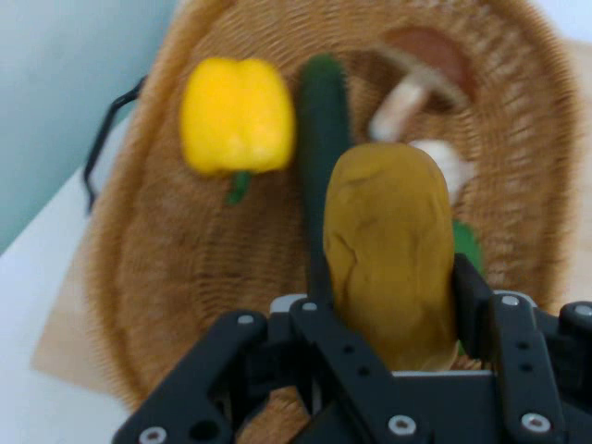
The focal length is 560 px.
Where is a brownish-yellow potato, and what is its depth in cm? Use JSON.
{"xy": [388, 250], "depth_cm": 17.0}
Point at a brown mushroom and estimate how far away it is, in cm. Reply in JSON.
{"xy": [417, 69], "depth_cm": 36.1}
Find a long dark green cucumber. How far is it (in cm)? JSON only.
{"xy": [321, 111], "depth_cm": 37.3}
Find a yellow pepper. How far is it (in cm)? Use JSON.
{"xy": [237, 117], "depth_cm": 34.4}
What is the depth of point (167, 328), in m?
0.363
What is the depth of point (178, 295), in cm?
37.8
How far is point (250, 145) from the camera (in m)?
0.344
